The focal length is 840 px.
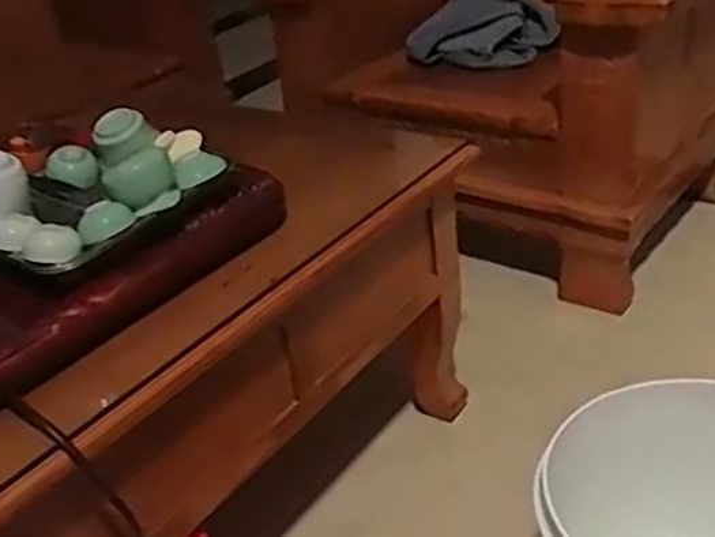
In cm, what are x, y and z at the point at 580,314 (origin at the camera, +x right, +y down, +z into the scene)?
(42.9, 8.8, 161.4)

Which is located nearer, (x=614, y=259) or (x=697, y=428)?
(x=697, y=428)

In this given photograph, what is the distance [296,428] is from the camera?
103.2cm

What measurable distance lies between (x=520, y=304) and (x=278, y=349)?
2.694 ft

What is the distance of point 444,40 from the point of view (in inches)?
69.11

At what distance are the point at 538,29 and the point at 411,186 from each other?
0.832m

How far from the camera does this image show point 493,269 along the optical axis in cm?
168.8

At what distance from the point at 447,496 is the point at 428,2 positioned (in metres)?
1.047

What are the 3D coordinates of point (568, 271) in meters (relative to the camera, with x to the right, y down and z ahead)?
(0.399, 0.006, 1.586)

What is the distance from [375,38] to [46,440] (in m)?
1.251

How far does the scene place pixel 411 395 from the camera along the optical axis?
1.400 metres

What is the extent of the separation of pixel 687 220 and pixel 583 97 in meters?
0.519

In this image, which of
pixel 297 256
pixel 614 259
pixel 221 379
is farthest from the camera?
pixel 614 259

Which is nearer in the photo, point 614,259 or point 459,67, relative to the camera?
point 614,259

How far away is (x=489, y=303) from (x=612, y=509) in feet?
2.178

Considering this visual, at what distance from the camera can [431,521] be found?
4.664 ft

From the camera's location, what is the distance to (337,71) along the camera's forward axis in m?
1.759

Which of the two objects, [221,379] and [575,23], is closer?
[221,379]

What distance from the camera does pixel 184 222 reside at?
949mm

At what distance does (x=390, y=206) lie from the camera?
106.1cm

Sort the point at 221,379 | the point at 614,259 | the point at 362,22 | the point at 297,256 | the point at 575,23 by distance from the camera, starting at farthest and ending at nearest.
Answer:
the point at 362,22, the point at 614,259, the point at 575,23, the point at 297,256, the point at 221,379

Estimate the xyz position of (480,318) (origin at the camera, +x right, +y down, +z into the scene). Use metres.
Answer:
(0.237, 0.096, 1.623)

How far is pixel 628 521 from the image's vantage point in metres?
1.031
